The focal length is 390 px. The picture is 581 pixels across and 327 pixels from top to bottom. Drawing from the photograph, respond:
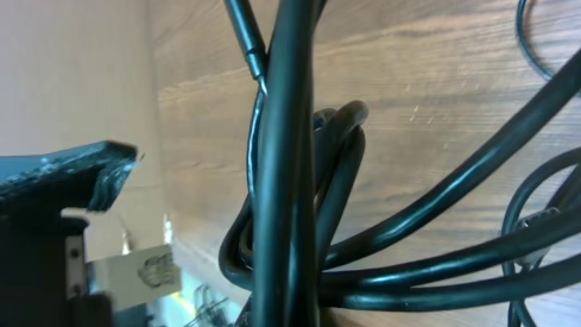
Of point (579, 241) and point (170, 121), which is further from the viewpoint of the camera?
point (170, 121)

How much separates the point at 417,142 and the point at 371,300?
32.0 cm

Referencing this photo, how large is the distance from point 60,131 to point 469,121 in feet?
2.67

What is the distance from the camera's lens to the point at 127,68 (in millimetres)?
902

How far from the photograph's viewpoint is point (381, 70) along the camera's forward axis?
41.0 centimetres

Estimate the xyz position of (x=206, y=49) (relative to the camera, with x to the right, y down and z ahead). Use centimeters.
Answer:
(-15.3, -20.7, 71.1)

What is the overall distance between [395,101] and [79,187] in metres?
0.31

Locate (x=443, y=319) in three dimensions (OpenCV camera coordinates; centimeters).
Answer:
(15.5, 15.7, 38.0)

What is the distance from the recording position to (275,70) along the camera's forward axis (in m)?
0.07

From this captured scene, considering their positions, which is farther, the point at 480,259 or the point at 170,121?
the point at 170,121

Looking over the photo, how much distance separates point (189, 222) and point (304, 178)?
32.57 inches

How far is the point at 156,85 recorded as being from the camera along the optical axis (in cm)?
91.9

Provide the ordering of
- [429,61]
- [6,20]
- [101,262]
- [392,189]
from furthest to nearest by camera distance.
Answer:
[101,262] > [6,20] > [392,189] > [429,61]

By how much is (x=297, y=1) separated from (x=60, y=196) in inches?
6.67

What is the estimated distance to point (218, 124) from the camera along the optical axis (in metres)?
0.70

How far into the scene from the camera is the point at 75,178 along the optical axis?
0.580ft

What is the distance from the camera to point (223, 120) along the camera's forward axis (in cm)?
68.8

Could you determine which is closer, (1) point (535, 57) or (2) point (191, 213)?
(1) point (535, 57)

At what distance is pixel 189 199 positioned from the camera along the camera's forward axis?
0.84m

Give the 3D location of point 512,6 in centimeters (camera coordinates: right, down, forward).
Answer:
(17.8, -12.6, 30.4)

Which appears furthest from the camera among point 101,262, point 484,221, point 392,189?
point 101,262

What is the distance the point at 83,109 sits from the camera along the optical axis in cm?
85.3

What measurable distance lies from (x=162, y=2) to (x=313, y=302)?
2.945 feet
